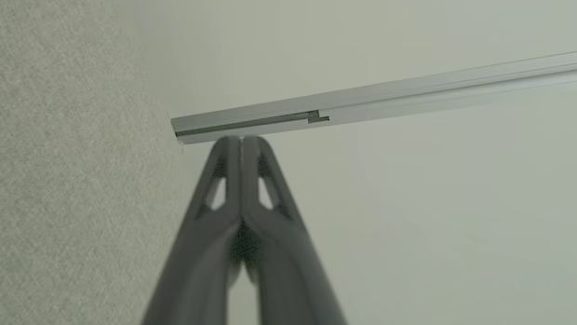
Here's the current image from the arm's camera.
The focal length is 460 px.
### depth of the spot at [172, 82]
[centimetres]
72 cm, roughly.

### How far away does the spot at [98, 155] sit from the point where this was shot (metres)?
The spot at [98, 155] sits about 0.28 m away.

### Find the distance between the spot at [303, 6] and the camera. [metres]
0.65 m.

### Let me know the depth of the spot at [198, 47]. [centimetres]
It's about 69 cm away.

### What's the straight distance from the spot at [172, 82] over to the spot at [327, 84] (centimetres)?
roughly 25 cm

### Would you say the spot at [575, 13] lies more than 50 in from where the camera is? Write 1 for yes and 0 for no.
0

